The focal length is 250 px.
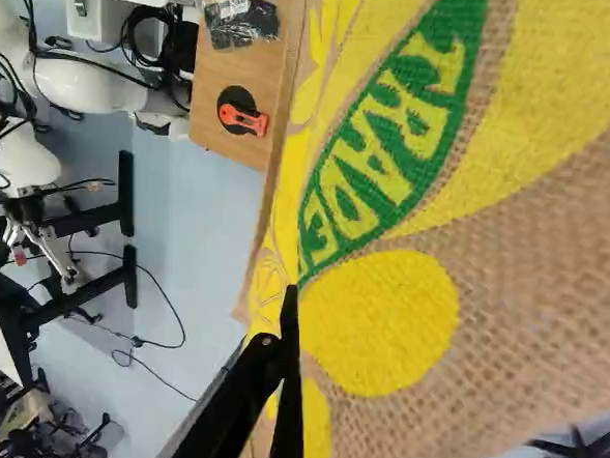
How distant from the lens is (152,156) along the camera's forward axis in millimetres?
1491

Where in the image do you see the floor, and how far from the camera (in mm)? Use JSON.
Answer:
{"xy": [187, 215], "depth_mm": 1551}

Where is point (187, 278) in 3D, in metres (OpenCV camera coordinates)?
(-0.796, 0.339, 1.727)

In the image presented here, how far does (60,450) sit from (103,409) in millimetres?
1952

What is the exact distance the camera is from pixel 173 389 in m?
2.24

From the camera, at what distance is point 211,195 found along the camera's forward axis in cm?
145.3

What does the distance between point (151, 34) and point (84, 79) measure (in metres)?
0.41

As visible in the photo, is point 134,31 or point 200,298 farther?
point 200,298

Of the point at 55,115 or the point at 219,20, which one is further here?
the point at 55,115

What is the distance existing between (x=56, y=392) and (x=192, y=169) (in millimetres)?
3782

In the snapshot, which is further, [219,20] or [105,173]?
[105,173]

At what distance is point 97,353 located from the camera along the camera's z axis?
7.972 ft

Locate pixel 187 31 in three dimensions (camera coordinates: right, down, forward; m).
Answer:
(-0.335, -0.567, 0.734)

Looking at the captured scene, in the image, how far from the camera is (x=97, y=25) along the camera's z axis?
0.69 m

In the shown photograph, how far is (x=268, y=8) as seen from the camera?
44.8cm

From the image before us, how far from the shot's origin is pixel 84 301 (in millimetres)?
1614

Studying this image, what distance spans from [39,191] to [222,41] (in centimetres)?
51.7

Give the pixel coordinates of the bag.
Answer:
(541, 297)

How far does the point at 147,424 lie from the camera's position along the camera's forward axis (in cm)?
259.6
